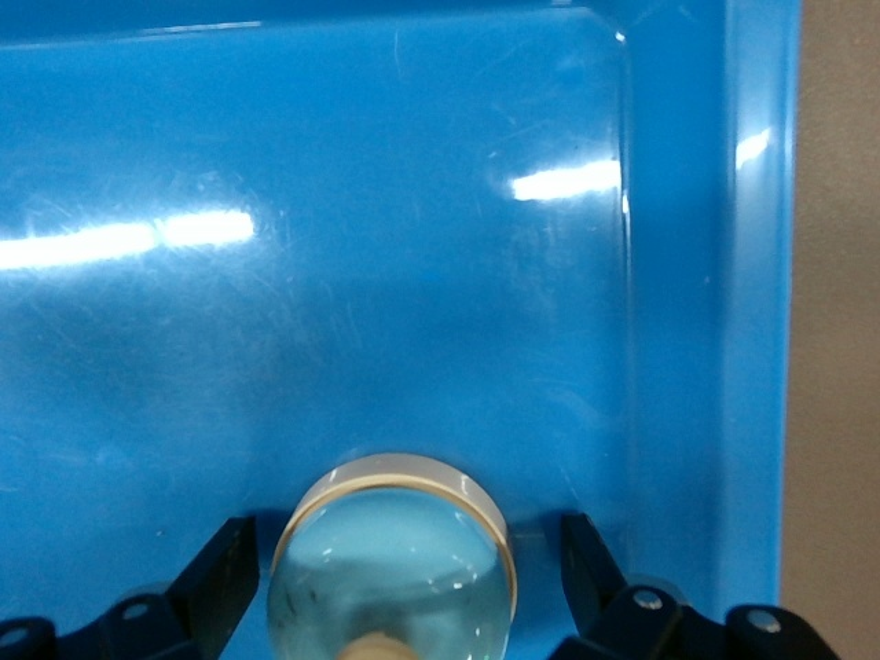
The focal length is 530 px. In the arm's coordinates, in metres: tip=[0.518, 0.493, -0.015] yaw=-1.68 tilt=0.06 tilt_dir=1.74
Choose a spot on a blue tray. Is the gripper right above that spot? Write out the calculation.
Blue tray: pixel (477, 237)
Going straight down, the gripper lands at: (407, 525)
Error right in the picture ≈ 0.022 m
Error up in the picture ≈ 0.086 m
Picture right, in the arm's axes = (cos(yaw), sin(yaw)) = (cos(-1.68), sin(-1.68)) = (-0.109, -0.994)
Picture up, in the arm's axes = (-sin(yaw), cos(yaw)) = (0.994, -0.109)
Move = error right × picture right + error up × picture up = 0.022 × (-0.109, -0.994) + 0.086 × (0.994, -0.109) = (0.083, -0.031) m
Goal = tip + move = (0.518, 0.493) + (0.083, -0.031) = (0.601, 0.462) m
Distance to move = √(0.083² + (-0.031)²) = 0.089 m
Lined up (within 0.02 m)? 0.089 ≥ 0.02, so no
